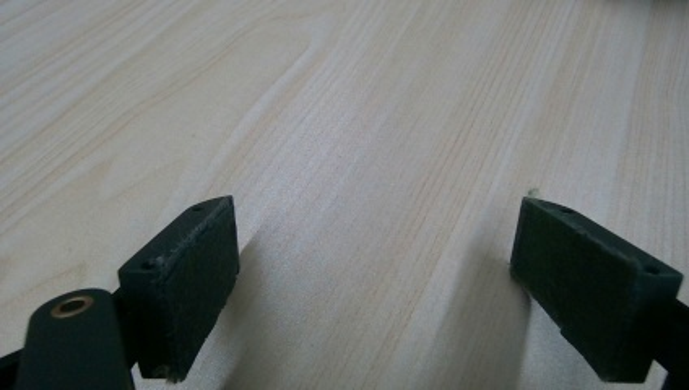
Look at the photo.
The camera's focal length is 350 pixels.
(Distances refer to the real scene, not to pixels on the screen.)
Can you measure pixel (395, 348) to pixel (301, 239)?
=> The segment joining pixel (395, 348) and pixel (301, 239) has a length of 1.6 in.
please estimate depth for pixel (210, 351)
=> Pixel (210, 351) lies at roughly 3.6 in from the camera.
dist pixel (613, 93) to pixel (31, 273)?
=> Taking depth into account, pixel (613, 93) and pixel (31, 273) are 8.2 in apart.
I need to know which of pixel (301, 239) and pixel (595, 114) is farther from the camera.
=> Of the two, pixel (301, 239) and pixel (595, 114), the farther is pixel (595, 114).
please estimate depth for pixel (395, 348)
=> Relative to the camera, pixel (395, 348) sits at a depth of 3.7 in.
Please tell me the depth of pixel (686, 179) as seen from the camera.
=> The z-distance from the camera to pixel (686, 179) is 4.6 in.
If you measured from the camera, would pixel (31, 273) or pixel (613, 93) be closer?
=> For pixel (31, 273) versus pixel (613, 93), closer to the camera is pixel (31, 273).
